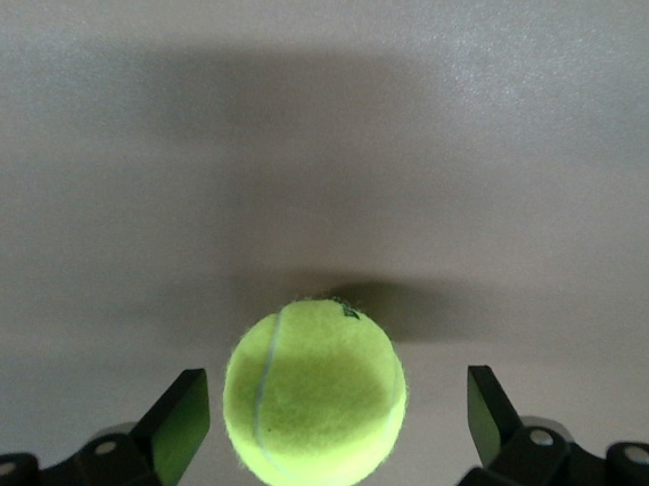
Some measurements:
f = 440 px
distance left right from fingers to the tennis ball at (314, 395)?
left: 0.6cm
